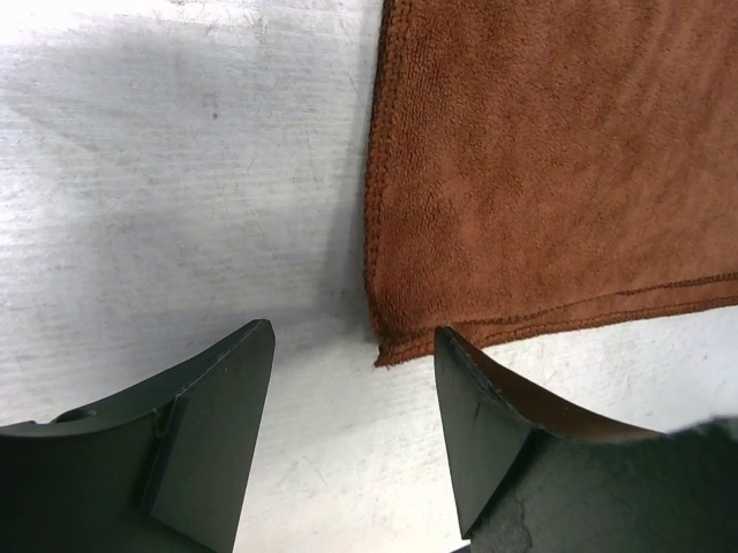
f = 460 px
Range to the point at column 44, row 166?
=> 10.9 centimetres
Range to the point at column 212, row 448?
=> 9.5 centimetres
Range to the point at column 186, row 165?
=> 12.3 centimetres
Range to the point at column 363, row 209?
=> 15.2 centimetres
